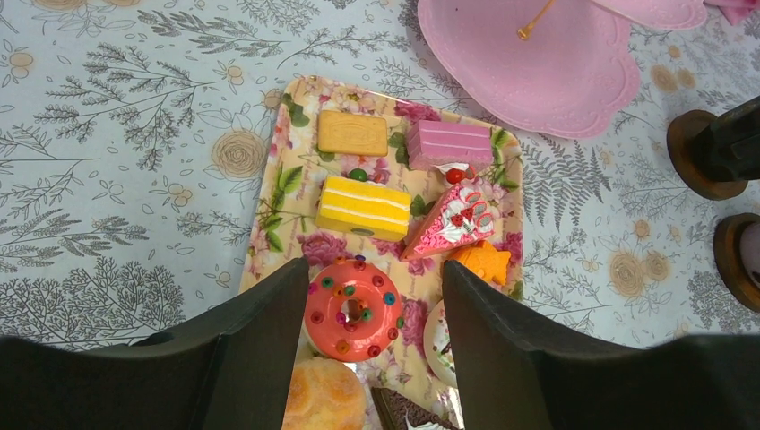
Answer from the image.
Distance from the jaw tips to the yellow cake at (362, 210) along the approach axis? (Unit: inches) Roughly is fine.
4 in.
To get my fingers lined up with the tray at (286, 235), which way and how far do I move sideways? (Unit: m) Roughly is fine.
Just about 0.07 m to the left.
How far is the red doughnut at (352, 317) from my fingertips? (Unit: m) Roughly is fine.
0.11 m from the fingertips.
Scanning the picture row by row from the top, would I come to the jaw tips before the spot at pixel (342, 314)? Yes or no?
Yes.
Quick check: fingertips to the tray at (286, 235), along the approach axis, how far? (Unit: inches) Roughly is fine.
Still 4 in.
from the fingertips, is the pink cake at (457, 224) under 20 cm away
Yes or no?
Yes
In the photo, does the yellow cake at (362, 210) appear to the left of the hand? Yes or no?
Yes
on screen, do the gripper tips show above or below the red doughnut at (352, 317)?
The gripper tips appear above the red doughnut at (352, 317) in the image.
